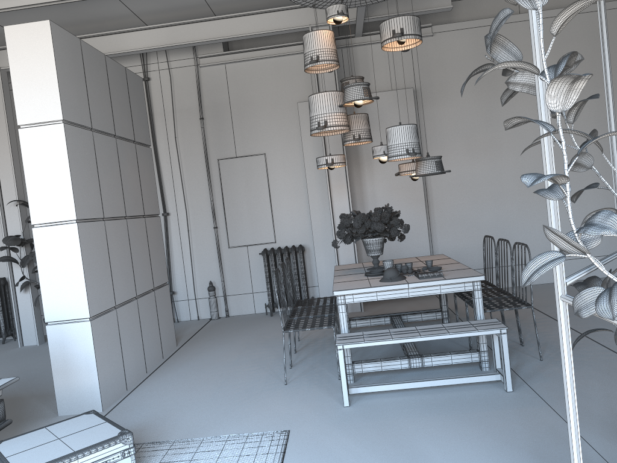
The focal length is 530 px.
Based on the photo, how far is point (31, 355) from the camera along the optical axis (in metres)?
6.94

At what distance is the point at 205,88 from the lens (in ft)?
25.9

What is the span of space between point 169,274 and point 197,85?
9.29ft

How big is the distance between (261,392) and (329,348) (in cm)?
127

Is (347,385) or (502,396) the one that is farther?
(347,385)

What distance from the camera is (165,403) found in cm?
449

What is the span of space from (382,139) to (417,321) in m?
2.70

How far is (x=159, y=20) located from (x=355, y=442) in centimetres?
639

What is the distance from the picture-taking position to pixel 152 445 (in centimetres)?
368

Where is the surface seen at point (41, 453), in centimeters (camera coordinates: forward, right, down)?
(298, -149, 124)

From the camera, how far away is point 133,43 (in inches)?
287

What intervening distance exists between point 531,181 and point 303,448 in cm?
267

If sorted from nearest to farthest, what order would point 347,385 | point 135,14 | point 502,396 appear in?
point 502,396 < point 347,385 < point 135,14

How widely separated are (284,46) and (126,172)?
3.40 metres

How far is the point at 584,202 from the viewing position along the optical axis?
25.1 ft

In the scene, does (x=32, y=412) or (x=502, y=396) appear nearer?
(x=502, y=396)

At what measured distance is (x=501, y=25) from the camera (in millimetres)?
1861

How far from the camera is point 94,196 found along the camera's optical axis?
188 inches

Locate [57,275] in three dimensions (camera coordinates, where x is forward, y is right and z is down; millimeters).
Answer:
(4428, -2080, 367)

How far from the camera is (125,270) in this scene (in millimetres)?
5230

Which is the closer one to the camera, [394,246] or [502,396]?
[502,396]

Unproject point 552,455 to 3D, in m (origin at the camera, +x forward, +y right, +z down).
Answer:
(2.93, 1.34, 1.23)

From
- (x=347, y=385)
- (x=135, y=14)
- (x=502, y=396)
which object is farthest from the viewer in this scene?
(x=135, y=14)
